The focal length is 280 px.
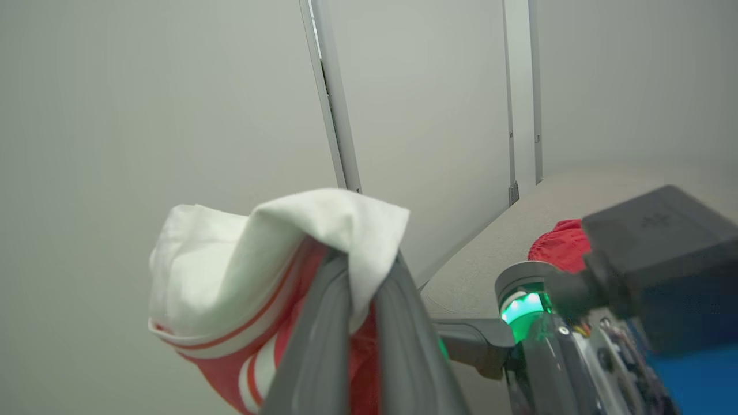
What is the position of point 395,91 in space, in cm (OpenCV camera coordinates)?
(6.7, -28.2, 74.2)

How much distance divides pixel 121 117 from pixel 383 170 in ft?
1.75

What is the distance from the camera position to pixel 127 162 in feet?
1.34

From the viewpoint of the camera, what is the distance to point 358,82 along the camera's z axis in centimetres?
66.0

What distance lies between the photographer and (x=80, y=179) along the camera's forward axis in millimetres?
378

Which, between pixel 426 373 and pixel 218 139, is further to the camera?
pixel 218 139

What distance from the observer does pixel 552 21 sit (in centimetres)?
98.4

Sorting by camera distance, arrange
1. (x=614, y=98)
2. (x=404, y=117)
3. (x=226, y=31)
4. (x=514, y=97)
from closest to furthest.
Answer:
(x=226, y=31), (x=404, y=117), (x=614, y=98), (x=514, y=97)

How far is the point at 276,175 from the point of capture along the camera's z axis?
569 mm

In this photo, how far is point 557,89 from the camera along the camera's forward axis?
1059 millimetres

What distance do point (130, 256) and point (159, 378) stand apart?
0.22 meters

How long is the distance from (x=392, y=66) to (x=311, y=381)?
0.78 m

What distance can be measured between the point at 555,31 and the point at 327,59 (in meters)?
0.91

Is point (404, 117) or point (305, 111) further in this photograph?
point (404, 117)

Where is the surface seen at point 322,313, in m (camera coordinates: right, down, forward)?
(-0.011, 0.026, 0.064)

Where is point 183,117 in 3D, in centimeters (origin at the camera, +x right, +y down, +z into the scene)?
(-30.3, -13.2, 44.8)

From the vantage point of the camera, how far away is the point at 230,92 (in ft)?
1.61

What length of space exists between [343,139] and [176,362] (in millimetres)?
541

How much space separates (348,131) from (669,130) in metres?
1.07

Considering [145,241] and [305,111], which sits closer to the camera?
[145,241]

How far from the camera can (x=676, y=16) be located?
77.3 centimetres

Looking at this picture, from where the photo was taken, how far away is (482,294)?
0.50 metres

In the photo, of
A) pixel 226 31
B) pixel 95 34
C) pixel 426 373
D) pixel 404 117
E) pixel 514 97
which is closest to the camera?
pixel 426 373
